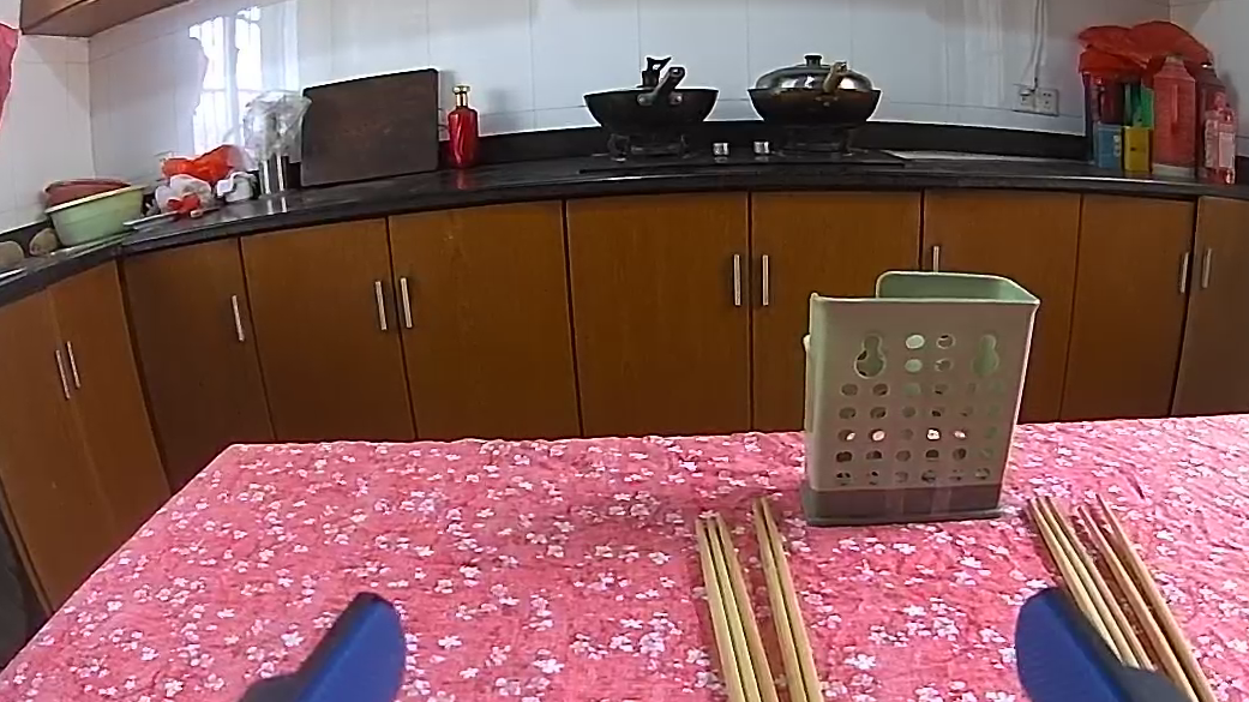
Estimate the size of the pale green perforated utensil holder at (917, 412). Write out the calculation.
True size ≈ 15.9 cm
Opposite edges: (919, 523), (923, 271)
Apparent size = √((923 − 919)² + (523 − 271)²) = 252 px
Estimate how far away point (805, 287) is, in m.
1.56
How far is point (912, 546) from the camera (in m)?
0.42
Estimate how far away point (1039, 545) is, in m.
0.42
